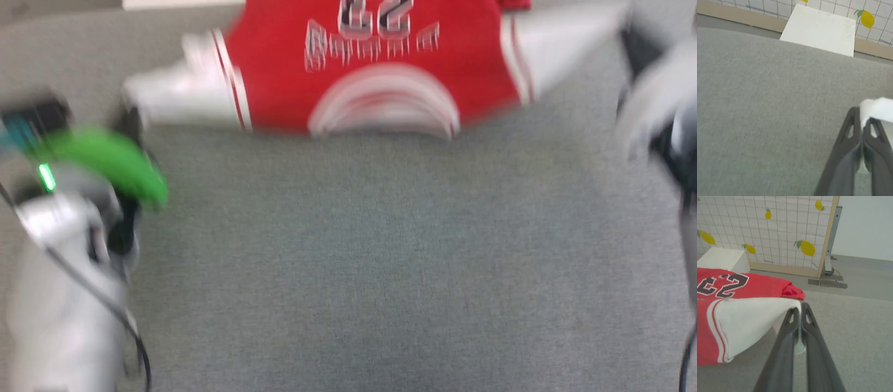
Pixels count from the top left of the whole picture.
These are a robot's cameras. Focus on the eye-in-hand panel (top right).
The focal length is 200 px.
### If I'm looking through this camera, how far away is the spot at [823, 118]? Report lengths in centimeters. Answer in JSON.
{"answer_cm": 19.6}

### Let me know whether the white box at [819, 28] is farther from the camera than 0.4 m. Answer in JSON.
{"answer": true}

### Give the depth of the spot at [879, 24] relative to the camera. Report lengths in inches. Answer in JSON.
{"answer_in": 27.8}

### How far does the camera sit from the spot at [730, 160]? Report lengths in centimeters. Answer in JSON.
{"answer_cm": 17.3}

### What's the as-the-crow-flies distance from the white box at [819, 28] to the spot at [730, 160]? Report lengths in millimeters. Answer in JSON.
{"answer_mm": 589}

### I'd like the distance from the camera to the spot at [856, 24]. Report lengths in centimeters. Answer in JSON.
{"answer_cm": 73.2}

